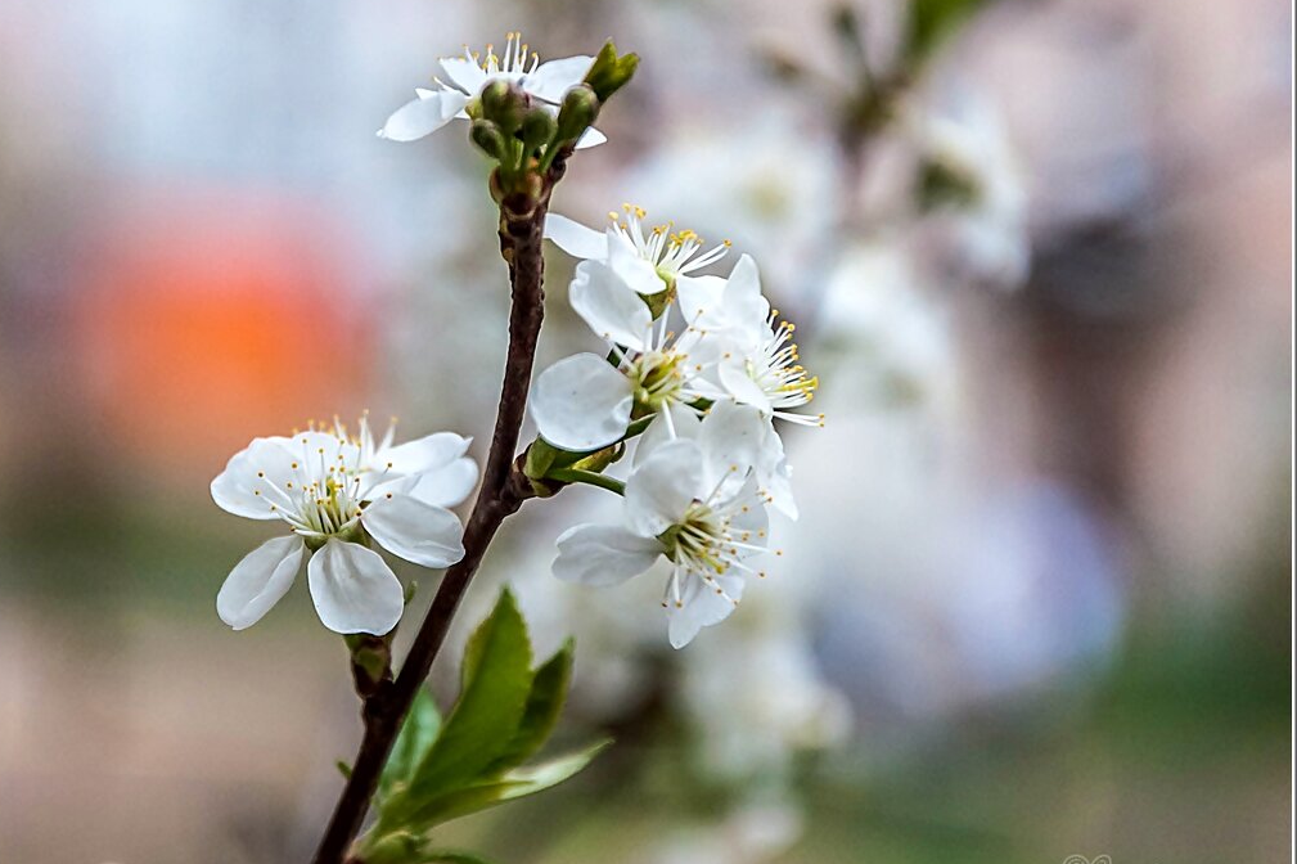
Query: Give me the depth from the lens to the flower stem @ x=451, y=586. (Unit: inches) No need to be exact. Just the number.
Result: 7
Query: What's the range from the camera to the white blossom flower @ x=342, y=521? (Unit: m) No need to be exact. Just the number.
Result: 0.19
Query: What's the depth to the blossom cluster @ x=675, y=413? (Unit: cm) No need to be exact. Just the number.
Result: 18
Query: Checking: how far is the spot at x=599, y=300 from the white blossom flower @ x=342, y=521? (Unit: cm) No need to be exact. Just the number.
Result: 3
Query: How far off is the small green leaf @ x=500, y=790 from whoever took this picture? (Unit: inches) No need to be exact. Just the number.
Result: 8
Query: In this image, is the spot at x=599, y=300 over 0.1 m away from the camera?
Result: Yes
